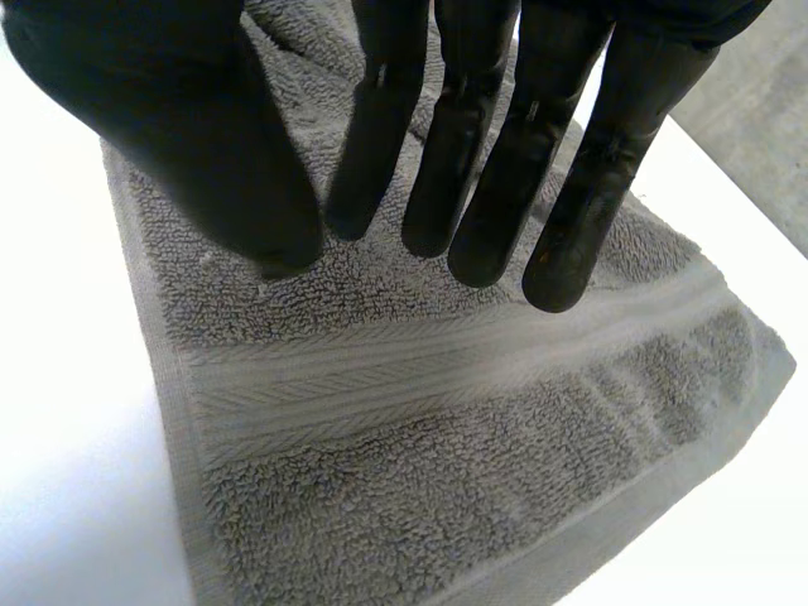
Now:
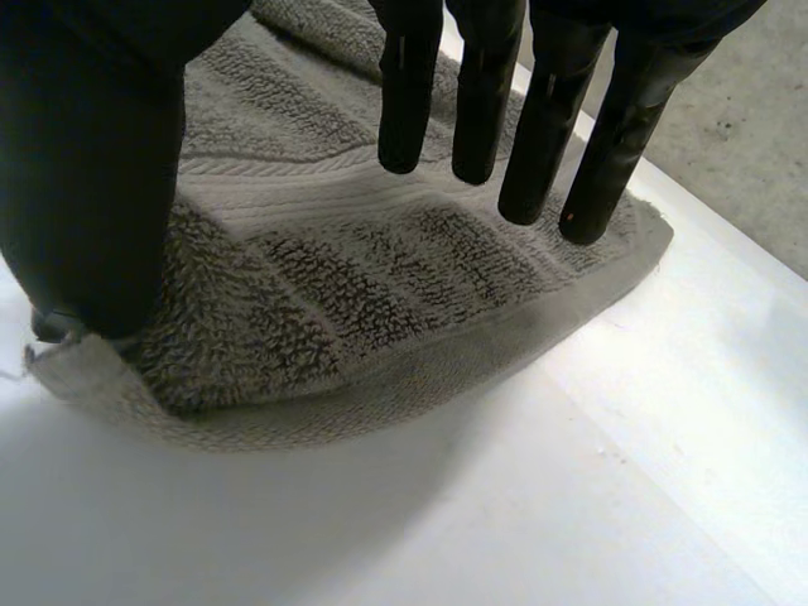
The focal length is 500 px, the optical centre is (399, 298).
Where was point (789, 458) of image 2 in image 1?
out of view
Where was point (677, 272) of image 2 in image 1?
[789, 415]
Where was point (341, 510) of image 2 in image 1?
out of view
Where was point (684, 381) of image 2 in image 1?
[769, 570]
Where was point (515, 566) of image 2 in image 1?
out of view
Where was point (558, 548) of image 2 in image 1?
out of view
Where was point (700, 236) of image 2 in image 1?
out of view
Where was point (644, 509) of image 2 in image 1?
out of view
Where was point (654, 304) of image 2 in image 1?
[755, 466]
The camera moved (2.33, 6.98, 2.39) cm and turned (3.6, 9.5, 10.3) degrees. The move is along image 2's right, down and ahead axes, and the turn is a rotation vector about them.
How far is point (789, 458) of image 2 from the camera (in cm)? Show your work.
Same point in image 1: out of view, so can't triangulate
Estimated depth ~ 20.5 cm
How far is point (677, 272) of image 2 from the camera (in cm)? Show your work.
Same point in image 1: (789, 415)
Lens distortion: small
Without the rotation = (789, 415) rotated by (-3.6, -9.5, -10.3) degrees = (689, 376)
Disparity in y = 376 - 272 = 104 px
Pixels from centre = 376 - 298 = 78 px
Depth = (focal length * move down - pixels from centre * move ahead) / disparity = (500 * 6.98 - 78 * 2.39) / 104 = (3490 - 186.42) / 104 = 3303.58 / 104 = 31.8 cm
